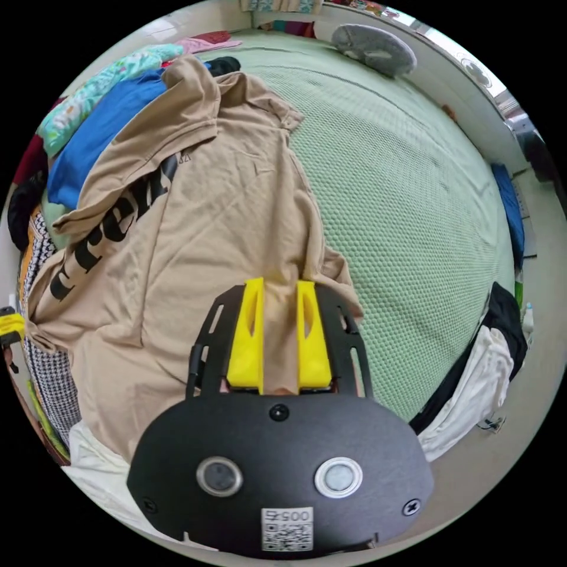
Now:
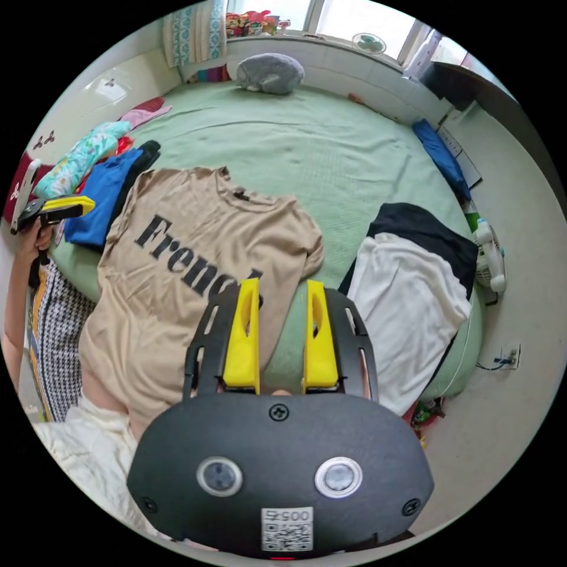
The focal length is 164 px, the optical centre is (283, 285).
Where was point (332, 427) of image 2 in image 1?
on the gripper
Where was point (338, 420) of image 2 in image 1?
on the gripper
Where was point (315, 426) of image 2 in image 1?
on the gripper
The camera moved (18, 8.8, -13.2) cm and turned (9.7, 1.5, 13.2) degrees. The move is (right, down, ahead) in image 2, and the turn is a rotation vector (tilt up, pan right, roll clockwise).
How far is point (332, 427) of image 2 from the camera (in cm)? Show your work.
Same point in image 1: it moves with the camera, so can't triangulate
Depth by eye ~ 3.9 cm
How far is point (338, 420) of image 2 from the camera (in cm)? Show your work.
Same point in image 1: it moves with the camera, so can't triangulate
Depth by eye ~ 4.1 cm
